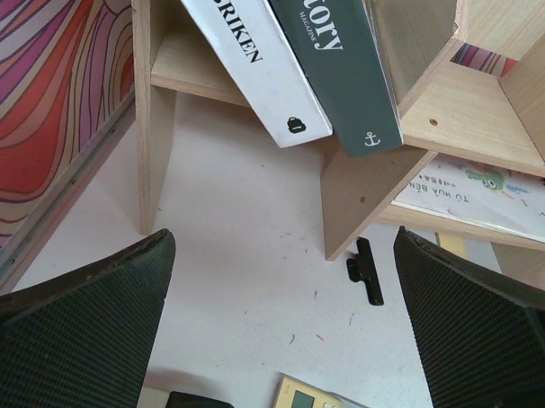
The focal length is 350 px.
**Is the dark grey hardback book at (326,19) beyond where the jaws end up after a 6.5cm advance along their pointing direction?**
Yes

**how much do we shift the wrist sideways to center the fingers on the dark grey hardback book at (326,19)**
0.021m to the right

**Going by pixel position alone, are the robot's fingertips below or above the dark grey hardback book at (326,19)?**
Below

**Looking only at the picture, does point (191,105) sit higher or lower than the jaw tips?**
Higher

